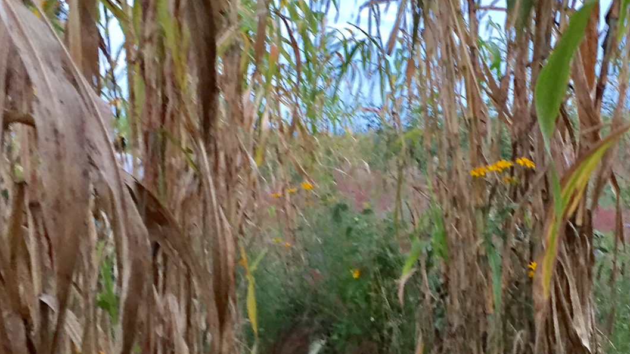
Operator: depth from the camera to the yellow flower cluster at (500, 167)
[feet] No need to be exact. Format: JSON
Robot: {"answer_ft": 6}
